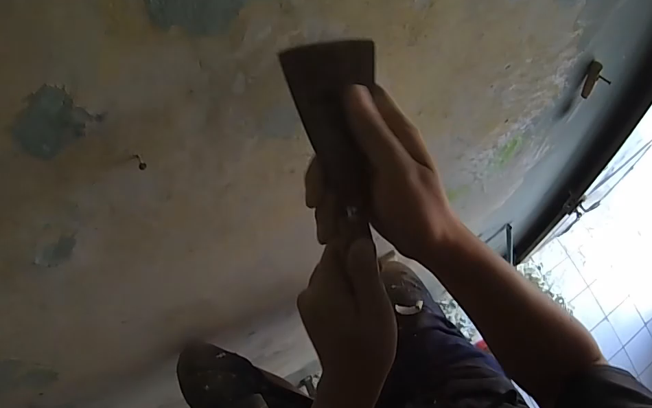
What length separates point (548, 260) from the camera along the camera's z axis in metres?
2.11

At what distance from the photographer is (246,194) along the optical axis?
0.42 meters

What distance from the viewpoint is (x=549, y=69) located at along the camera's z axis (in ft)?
1.74

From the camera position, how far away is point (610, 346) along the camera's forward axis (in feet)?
5.94

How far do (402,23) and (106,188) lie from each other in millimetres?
268

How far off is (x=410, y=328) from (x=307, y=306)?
35.3 cm

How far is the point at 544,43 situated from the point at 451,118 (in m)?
0.17

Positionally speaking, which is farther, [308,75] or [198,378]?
[198,378]

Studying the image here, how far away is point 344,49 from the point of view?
0.28 meters

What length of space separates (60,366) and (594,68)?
3.276 feet

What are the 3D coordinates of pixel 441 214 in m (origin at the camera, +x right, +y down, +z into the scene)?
(0.079, 0.006, 0.281)

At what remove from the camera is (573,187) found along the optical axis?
138.7cm

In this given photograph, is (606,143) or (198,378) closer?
(198,378)

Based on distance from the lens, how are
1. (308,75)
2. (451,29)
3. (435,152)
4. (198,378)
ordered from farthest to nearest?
(198,378)
(435,152)
(451,29)
(308,75)

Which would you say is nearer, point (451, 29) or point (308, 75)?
point (308, 75)

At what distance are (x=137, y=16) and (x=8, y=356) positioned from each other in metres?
0.45

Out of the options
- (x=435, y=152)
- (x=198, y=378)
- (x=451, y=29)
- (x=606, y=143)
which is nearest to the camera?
(x=451, y=29)

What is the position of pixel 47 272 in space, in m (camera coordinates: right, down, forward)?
(-0.256, 0.059, 0.325)

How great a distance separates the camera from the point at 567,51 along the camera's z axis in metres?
0.51

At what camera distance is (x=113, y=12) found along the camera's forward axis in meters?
0.19

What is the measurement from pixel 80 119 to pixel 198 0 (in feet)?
0.34

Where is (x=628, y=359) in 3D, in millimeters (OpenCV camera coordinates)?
(1677, 794, 1750)

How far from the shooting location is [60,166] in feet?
0.81
